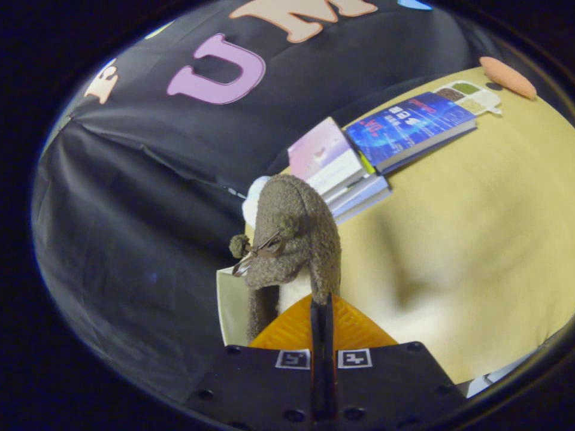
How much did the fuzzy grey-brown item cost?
Can't tell from the photo
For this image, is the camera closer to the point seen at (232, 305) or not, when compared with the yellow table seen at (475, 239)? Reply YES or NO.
NO
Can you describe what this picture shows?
A wide-angle view shows a gripper at a fuzzy grey-brown item over a pale yellow table with books on it, next to a black cloth with colourful letters.
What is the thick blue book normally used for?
Reading
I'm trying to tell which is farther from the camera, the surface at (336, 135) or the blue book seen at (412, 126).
the surface at (336, 135)
